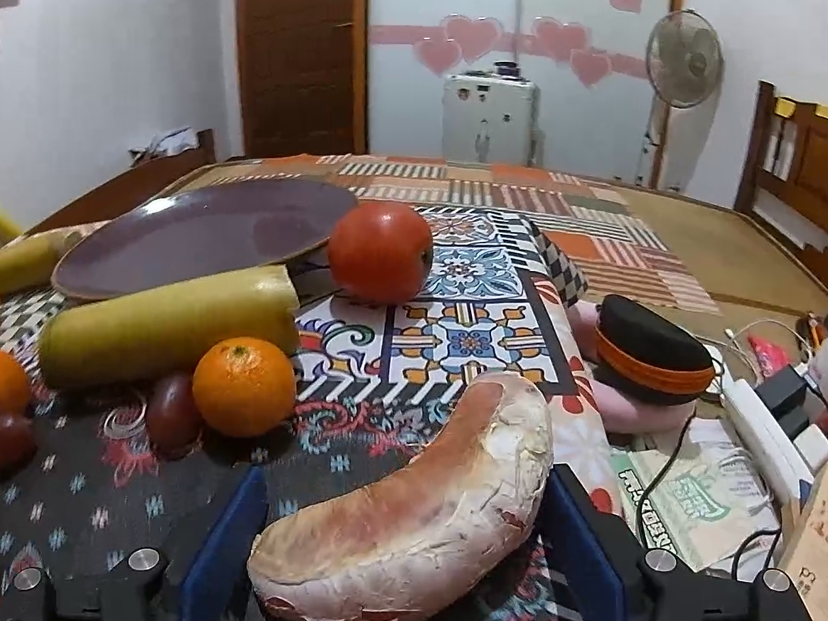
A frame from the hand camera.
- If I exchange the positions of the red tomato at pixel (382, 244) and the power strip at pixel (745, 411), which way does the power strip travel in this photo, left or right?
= left
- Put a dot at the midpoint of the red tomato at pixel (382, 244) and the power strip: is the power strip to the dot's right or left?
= right
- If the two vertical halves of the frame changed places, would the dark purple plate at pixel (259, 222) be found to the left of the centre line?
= no
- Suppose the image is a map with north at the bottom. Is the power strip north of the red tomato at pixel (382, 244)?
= yes
